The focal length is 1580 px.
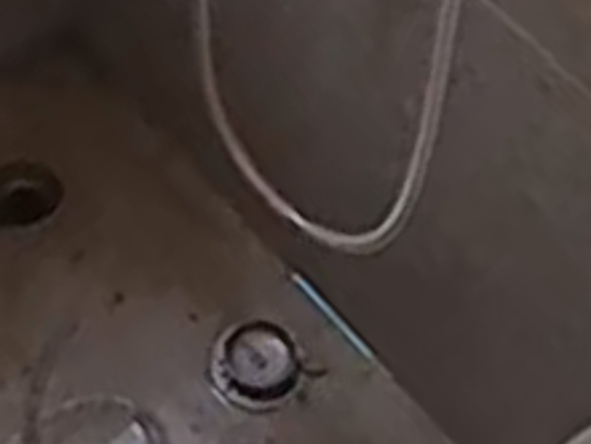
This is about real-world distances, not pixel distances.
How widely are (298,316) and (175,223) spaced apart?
0.165 metres

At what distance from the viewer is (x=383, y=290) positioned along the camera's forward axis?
1.542 meters

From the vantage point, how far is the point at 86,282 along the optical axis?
1618 millimetres

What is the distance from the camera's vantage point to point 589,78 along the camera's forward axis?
3.376 ft

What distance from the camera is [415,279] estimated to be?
1.487 meters

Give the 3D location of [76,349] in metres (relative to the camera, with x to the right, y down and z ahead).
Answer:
(-0.218, 0.126, 1.575)

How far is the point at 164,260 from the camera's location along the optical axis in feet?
5.320

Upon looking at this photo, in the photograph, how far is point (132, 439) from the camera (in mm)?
1529

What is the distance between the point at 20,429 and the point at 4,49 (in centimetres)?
41.3

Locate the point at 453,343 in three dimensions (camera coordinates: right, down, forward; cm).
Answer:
(14.7, 11.3, 149.6)

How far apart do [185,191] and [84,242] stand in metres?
0.118

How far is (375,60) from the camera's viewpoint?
4.103 ft

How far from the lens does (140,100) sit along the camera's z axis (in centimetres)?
166.9

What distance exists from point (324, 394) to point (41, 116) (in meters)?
0.427

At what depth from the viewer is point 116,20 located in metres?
1.652

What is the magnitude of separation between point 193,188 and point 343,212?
0.287m

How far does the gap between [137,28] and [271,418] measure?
1.411 ft

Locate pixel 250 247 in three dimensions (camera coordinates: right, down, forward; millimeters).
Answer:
(-47, 26, 1623)
